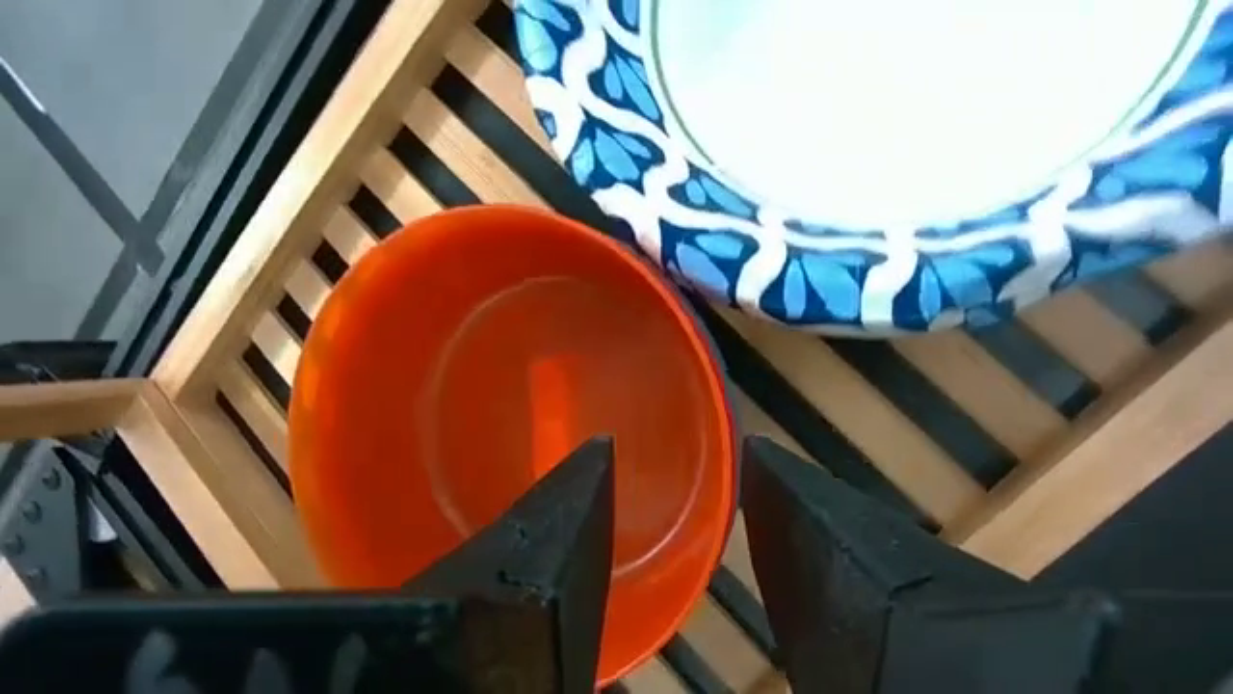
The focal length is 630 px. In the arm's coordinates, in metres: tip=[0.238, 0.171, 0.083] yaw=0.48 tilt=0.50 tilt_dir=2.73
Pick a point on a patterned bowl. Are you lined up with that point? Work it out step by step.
Patterned bowl: pixel (879, 170)
Going straight down, the gripper lands at: (748, 425)
Error right in the picture ≈ 0.038 m
Error up in the picture ≈ 0.070 m
Picture right, in the arm's axes = (cos(yaw), sin(yaw)) = (cos(0.48), sin(0.48)) = (0.887, 0.462)
Picture up, in the arm's axes = (-sin(yaw), cos(yaw)) = (-0.462, 0.887)
Move = error right * picture right + error up * picture up = 0.038 * (0.887, 0.462) + 0.070 * (-0.462, 0.887) = (0.001, 0.080) m
Goal = tip + move = (0.238, 0.171) + (0.001, 0.080) = (0.239, 0.251) m
Distance to move = sqrt(0.001^2 + 0.080^2) = 0.080 m
Lined up (within 0.02 m)? 0.080 >= 0.02, so no
